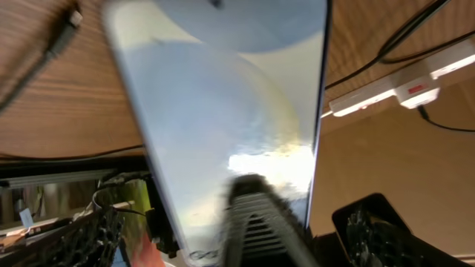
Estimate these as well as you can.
lateral/vertical alignment correction for the phone at <221, 58>
Report lengths in cm. Tell me briefly. Adjust 0.5 centimetres to the left and 5.9 centimetres up.
For alignment with the white adaptor at <411, 84>, would you move the gripper left or right? Tell me briefly. Hmm, right.
How far must I push the gripper forward so the fingertips line up with the phone at <221, 58>? Report lengths in cm. Tell me briefly. 1.5 centimetres ahead.
